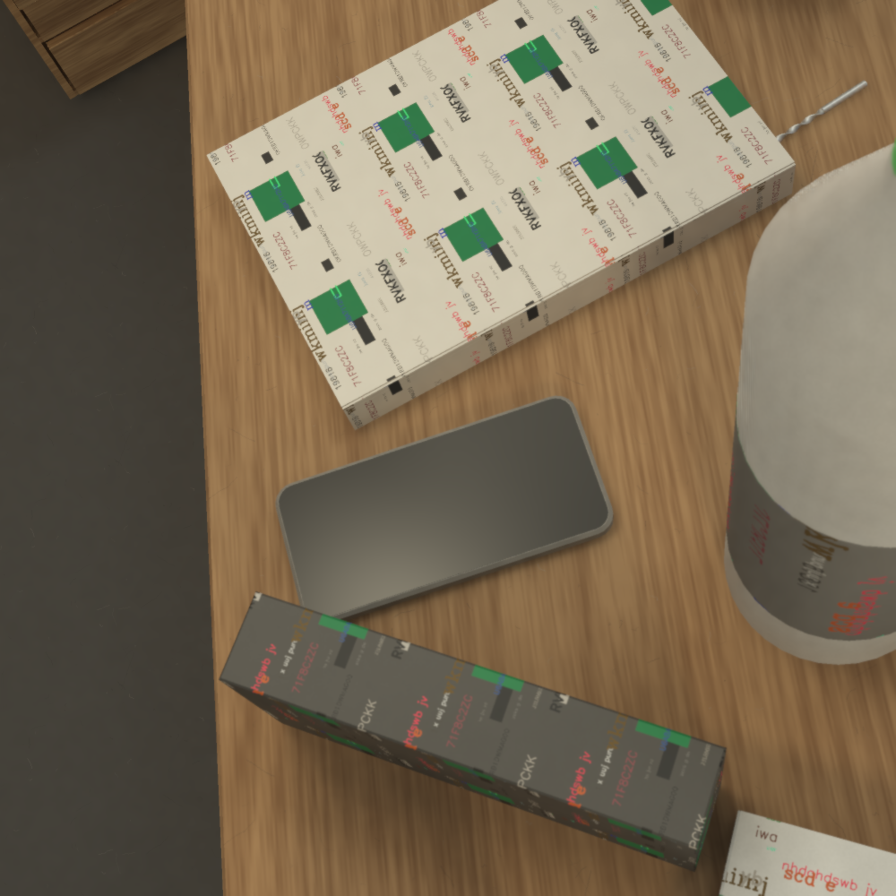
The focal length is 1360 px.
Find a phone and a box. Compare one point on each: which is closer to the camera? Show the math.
Phone: at (443, 510), depth ~ 59.4 cm
Box: at (479, 729), depth ~ 47.6 cm
Compare the depths: 47.6 < 59.4
Closer to the camera: box
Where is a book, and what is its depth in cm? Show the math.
Pixel: (495, 185)
Edges: (281, 292), (714, 59)
Apparent size = sqrt((714 - 281)**2 + (292 - 59)**2) = 492 px
Physical size ~ 23.1 cm
Distance = focal length * physical size / apparent size = 1360 * 23.1 / 492 = 63.9 cm
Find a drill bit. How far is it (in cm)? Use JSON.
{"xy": [824, 108], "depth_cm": 64.4}
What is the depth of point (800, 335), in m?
0.340
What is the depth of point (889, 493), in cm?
36.7
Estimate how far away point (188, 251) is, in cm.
158.1
